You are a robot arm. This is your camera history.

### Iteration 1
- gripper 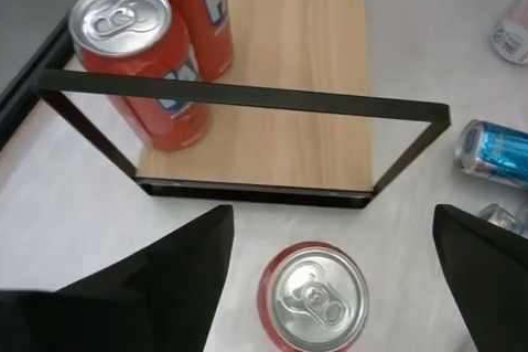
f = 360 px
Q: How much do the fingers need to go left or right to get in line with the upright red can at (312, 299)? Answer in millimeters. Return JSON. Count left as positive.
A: {"left_mm": 2}

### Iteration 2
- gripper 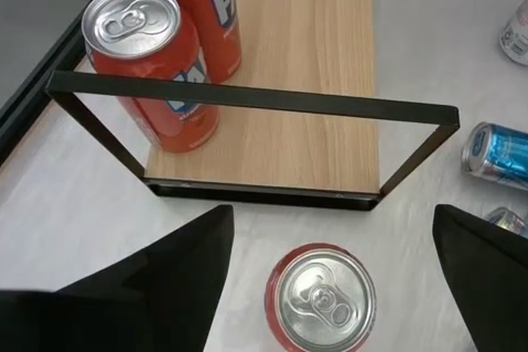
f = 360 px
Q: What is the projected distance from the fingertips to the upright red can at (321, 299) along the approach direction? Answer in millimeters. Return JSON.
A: {"estimate_mm": 56}

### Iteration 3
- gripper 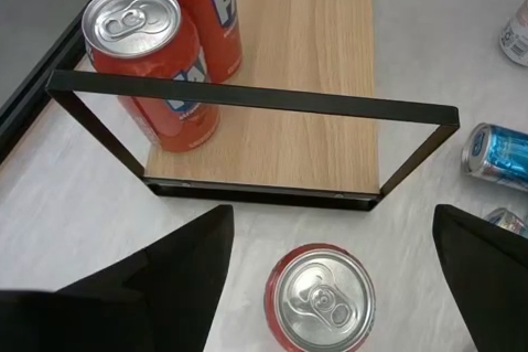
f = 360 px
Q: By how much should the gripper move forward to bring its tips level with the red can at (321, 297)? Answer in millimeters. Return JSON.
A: {"estimate_mm": 56}

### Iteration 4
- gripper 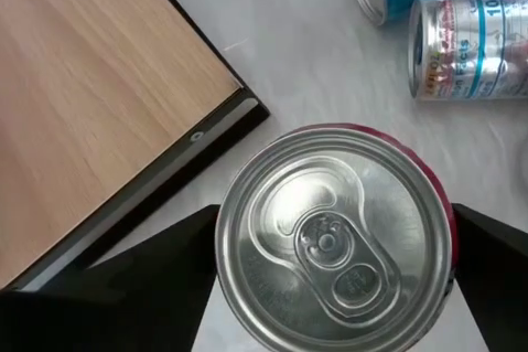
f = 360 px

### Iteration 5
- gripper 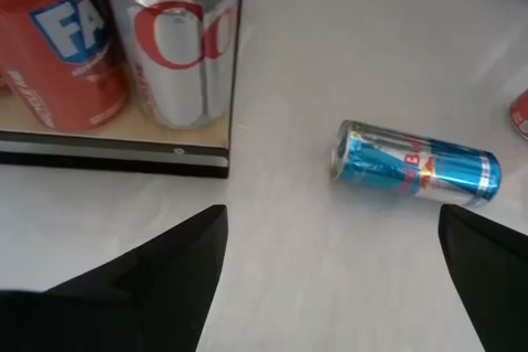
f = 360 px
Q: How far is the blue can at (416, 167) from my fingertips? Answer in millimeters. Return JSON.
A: {"estimate_mm": 192}

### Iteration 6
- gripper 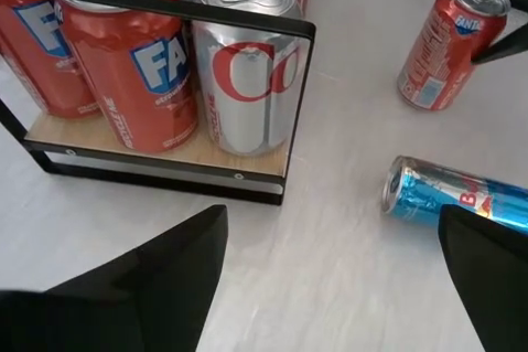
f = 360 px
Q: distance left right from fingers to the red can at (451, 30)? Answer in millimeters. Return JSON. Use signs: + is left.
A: {"left_mm": -120}
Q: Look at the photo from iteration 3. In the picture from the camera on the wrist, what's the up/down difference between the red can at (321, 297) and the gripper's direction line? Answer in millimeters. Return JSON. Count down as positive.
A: {"down_mm": 79}
